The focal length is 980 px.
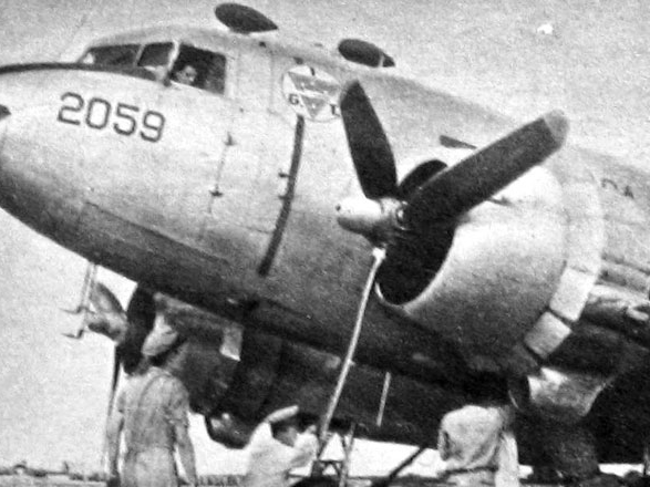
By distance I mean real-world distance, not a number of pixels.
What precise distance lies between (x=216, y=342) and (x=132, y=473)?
8.47 feet

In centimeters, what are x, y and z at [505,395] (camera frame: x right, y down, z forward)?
(172, 145, 938)

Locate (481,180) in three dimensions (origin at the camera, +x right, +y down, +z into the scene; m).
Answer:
(1.31, -0.53, 8.28)

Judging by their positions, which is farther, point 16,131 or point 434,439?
point 434,439

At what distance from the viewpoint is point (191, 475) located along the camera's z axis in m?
7.08

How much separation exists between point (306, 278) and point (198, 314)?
4.34 feet

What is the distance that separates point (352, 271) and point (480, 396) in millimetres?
1819

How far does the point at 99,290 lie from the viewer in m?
10.4

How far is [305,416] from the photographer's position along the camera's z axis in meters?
10.8

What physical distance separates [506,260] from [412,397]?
313 centimetres

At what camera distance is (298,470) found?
8536 millimetres

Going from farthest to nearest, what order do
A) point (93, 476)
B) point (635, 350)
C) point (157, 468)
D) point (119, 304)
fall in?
point (93, 476) → point (119, 304) → point (635, 350) → point (157, 468)

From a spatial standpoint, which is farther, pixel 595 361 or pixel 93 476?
pixel 93 476

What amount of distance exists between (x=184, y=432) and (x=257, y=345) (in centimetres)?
291

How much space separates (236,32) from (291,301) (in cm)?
281

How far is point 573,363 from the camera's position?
864cm

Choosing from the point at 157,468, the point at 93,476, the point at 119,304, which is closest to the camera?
the point at 157,468

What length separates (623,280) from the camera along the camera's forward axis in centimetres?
875

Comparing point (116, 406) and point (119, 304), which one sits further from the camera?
point (119, 304)

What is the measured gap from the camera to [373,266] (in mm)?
8588

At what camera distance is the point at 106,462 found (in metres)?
8.65

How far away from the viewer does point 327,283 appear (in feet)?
29.6

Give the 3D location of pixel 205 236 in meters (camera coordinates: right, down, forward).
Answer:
(-1.06, -0.06, 8.68)
